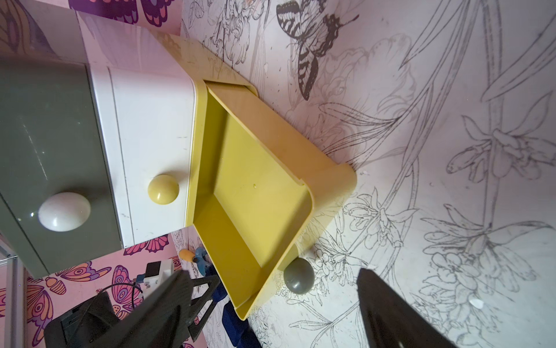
The left-right offset of the white ball knob near x=64, y=212 with respect to the end effector is six inches left.
Along the tool axis, the white ball knob near x=64, y=212 sits beyond the tool tip by two inches.
